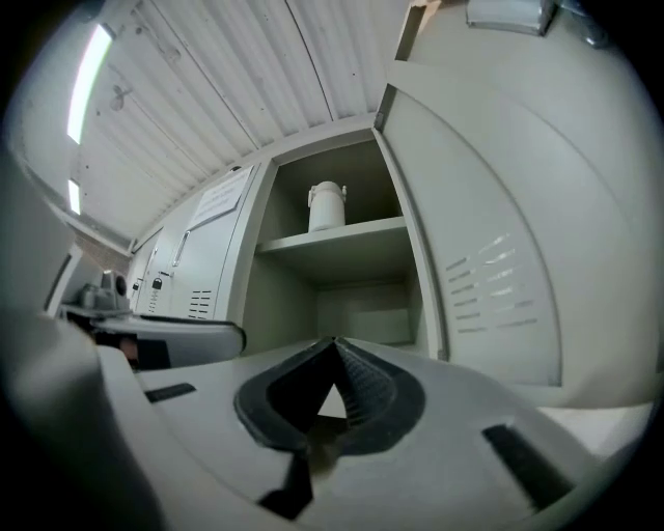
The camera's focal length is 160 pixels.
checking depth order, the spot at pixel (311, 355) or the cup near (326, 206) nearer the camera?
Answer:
The spot at pixel (311, 355).
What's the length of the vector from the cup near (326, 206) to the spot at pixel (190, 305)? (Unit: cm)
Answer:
30.7 cm.
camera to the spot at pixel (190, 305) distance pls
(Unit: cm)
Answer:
21.7 cm.
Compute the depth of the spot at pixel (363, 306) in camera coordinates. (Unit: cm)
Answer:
52.6 cm.
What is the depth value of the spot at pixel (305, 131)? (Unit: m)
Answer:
1.066 m.
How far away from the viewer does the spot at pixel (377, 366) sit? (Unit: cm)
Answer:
6.6 cm.
